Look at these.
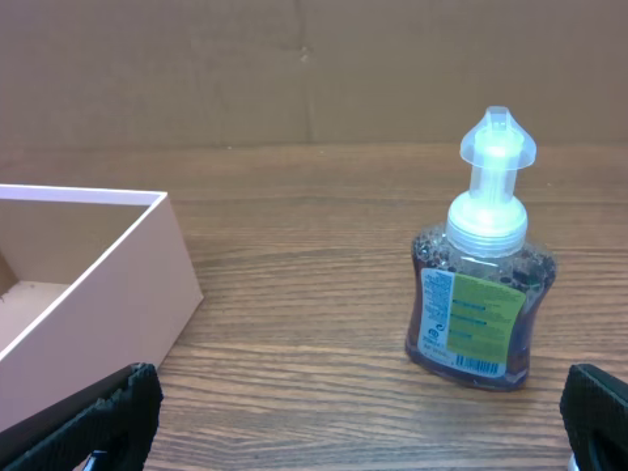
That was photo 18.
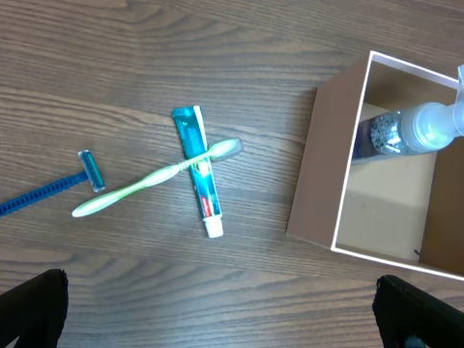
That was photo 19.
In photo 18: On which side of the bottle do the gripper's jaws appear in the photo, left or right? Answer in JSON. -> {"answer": "left"}
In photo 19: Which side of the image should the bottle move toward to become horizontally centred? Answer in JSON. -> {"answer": "left"}
